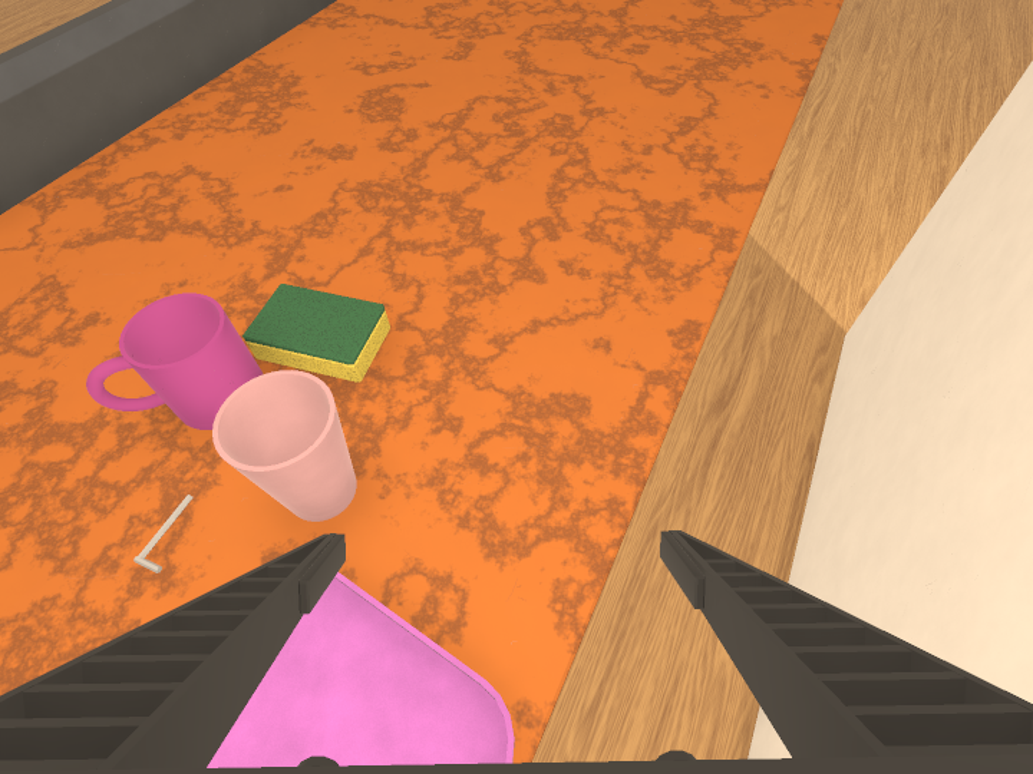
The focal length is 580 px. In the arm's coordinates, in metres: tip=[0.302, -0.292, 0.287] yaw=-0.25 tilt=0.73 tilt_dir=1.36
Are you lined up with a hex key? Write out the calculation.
Hex key: at (158, 536)
Going straight down, the gripper lands at: (517, 680)
Offset right in the image ≈ -0.243 m
Offset up in the image ≈ 0.092 m
Image right, in the arm's axes = (cos(yaw), sin(yaw)) = (cos(-0.25), sin(-0.25)) = (0.969, -0.247)
Image up, in the arm's axes = (-sin(yaw), cos(yaw)) = (0.247, 0.969)
Move = offset right * image right + offset up * image up = -0.243 * (0.969, -0.247) + 0.092 * (0.247, 0.969) = (-0.213, 0.149) m
New position = tip + move = (0.302, -0.292) + (-0.213, 0.149) = (0.089, -0.143) m
Length of the move = sqrt((-0.213)^2 + 0.149^2) = 0.260 m
Lined up (within 0.02 m)? 0.260 >= 0.02, so no
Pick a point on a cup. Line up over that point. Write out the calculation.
Cup: at (280, 433)
Going straight down, the gripper lands at: (517, 680)
Offset right in the image ≈ -0.157 m
Offset up in the image ≈ 0.146 m
Image right, in the arm's axes = (cos(yaw), sin(yaw)) = (cos(-0.25), sin(-0.25)) = (0.969, -0.247)
Image up, in the arm's axes = (-sin(yaw), cos(yaw)) = (0.247, 0.969)
Move = offset right * image right + offset up * image up = -0.157 * (0.969, -0.247) + 0.146 * (0.247, 0.969) = (-0.116, 0.180) m
New position = tip + move = (0.302, -0.292) + (-0.116, 0.180) = (0.186, -0.112) m
Length of the move = sqrt((-0.116)^2 + 0.180^2) = 0.214 m
Lined up before moving (within 0.02 m)? 0.214 >= 0.02, so no
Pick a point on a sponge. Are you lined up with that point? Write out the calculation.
Sponge: at (319, 331)
Going straight down, the gripper lands at: (517, 680)
Offset right in the image ≈ -0.156 m
Offset up in the image ≈ 0.250 m
Image right, in the arm's axes = (cos(yaw), sin(yaw)) = (cos(-0.25), sin(-0.25)) = (0.969, -0.247)
Image up, in the arm's axes = (-sin(yaw), cos(yaw)) = (0.247, 0.969)
Move = offset right * image right + offset up * image up = -0.156 * (0.969, -0.247) + 0.250 * (0.247, 0.969) = (-0.089, 0.281) m
New position = tip + move = (0.302, -0.292) + (-0.089, 0.281) = (0.213, -0.011) m
Length of the move = sqrt((-0.089)^2 + 0.281^2) = 0.295 m
Lined up (within 0.02 m)? 0.295 >= 0.02, so no
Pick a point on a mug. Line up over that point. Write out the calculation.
Mug: at (172, 341)
Going straight down, the gripper lands at: (517, 680)
Offset right in the image ≈ -0.262 m
Offset up in the image ≈ 0.233 m
Image right, in the arm's axes = (cos(yaw), sin(yaw)) = (cos(-0.25), sin(-0.25)) = (0.969, -0.247)
Image up, in the arm's axes = (-sin(yaw), cos(yaw)) = (0.247, 0.969)
Move = offset right * image right + offset up * image up = -0.262 * (0.969, -0.247) + 0.233 * (0.247, 0.969) = (-0.196, 0.290) m
New position = tip + move = (0.302, -0.292) + (-0.196, 0.290) = (0.106, -0.002) m
Length of the move = sqrt((-0.196)^2 + 0.290^2) = 0.350 m
Lined up before moving (within 0.02 m)? 0.350 >= 0.02, so no
